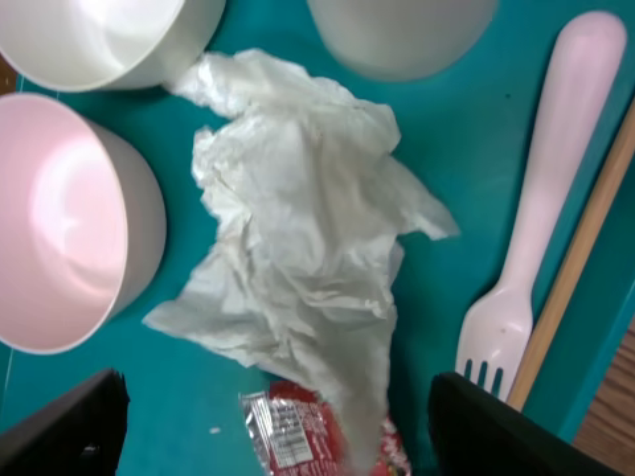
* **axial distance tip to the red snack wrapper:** 5.7 centimeters.
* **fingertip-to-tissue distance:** 6.8 centimeters.
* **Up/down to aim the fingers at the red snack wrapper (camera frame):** Down.
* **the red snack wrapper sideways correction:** Right 0.7 centimeters.
